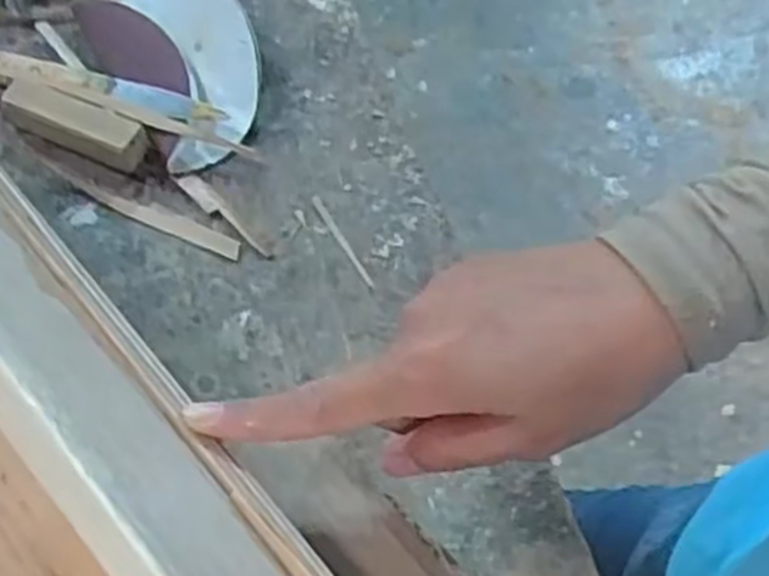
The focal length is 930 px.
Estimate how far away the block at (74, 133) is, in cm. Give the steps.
Edges: (2, 95), (146, 155)
Actual size ≈ 7.8 cm
Size in pixels = √((146 − 2)² + (155 − 95)²) = 156 px
Distance = focal length × actual size / size in pixels = 930 × 7.8 / 156 = 46.5 cm
